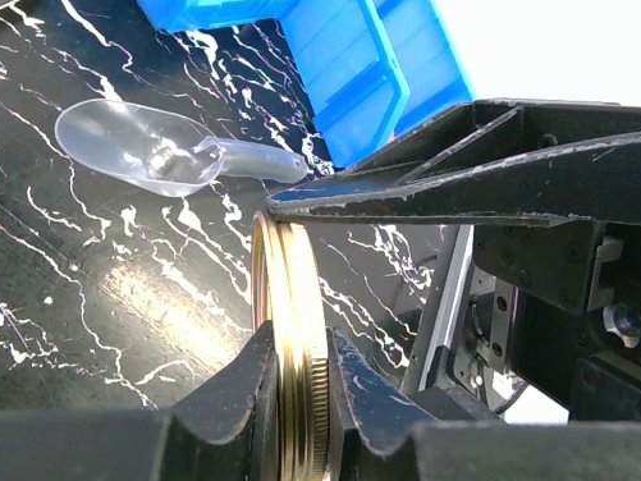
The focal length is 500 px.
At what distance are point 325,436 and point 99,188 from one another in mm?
289

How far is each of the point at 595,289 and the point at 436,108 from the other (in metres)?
0.471

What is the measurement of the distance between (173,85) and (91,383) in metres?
0.255

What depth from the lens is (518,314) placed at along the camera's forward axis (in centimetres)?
18.6

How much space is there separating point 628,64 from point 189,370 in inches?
25.61

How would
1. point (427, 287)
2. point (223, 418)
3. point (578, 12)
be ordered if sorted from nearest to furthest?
point (223, 418) → point (427, 287) → point (578, 12)

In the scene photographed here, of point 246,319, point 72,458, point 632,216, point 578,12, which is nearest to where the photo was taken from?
point 72,458

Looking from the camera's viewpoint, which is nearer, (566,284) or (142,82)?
(566,284)

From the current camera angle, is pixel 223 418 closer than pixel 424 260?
Yes

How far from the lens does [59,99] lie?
351 mm

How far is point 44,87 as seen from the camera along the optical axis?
0.347 m

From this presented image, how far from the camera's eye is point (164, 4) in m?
0.406

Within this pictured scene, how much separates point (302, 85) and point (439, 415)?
0.437 m

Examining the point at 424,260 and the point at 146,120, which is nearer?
the point at 146,120

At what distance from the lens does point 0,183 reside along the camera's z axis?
0.303 metres

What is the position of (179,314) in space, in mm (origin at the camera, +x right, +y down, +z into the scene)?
(-100, 52, 350)

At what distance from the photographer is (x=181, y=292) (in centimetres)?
35.7

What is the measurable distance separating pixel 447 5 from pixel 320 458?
2.246 feet

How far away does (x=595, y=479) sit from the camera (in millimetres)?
33

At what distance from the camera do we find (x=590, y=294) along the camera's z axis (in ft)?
0.477

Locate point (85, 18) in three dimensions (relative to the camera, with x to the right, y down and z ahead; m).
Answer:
(-0.183, -0.172, 0.392)

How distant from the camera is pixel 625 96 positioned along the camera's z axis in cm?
67.2

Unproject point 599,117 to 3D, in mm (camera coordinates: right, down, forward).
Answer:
(71, -31, 129)
